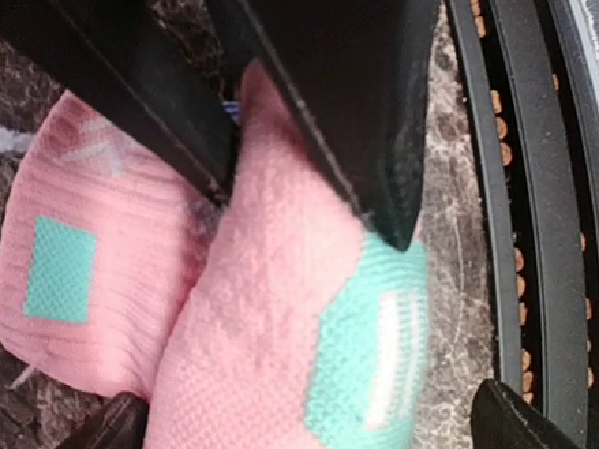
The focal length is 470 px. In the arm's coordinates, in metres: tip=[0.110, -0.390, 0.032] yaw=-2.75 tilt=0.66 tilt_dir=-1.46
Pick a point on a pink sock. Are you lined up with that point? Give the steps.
Pink sock: at (294, 365)
Going straight down, the gripper lands at: (312, 412)
Offset right in the image ≈ -0.008 m
Offset up in the image ≈ 0.016 m
Image right, in the arm's axes = (cos(yaw), sin(yaw)) = (cos(-2.75), sin(-2.75)) = (-0.924, -0.382)
Image up, in the arm's axes = (-sin(yaw), cos(yaw)) = (0.382, -0.924)
Move = offset right × image right + offset up × image up = -0.008 × (-0.924, -0.382) + 0.016 × (0.382, -0.924) = (0.014, -0.012) m
Goal = tip + move = (0.110, -0.390) + (0.014, -0.012) = (0.124, -0.402) m
Length of the move = √(0.014² + (-0.012)²) = 0.018 m
Lined up (within 0.02 m)? 0.018 < 0.02, so yes
